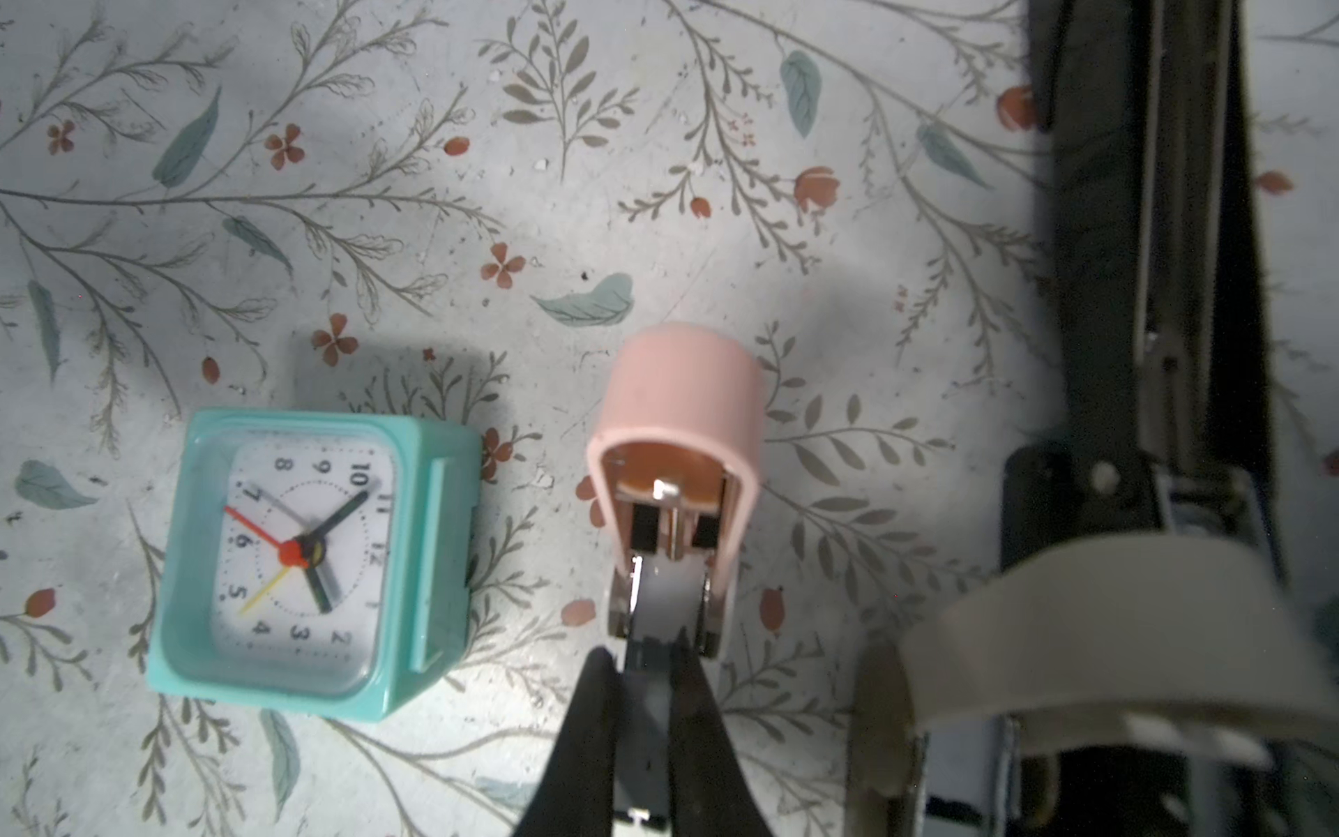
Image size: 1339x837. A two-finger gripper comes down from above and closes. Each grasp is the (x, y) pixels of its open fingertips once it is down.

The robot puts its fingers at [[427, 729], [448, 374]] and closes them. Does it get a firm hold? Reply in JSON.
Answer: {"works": true}

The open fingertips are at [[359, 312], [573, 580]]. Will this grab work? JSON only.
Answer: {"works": false, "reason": "slips"}

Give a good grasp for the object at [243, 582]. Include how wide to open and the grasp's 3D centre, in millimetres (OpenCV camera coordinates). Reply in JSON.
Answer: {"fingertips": [[274, 399], [468, 681]], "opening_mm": 90, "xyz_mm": [-73, 31, 124]}

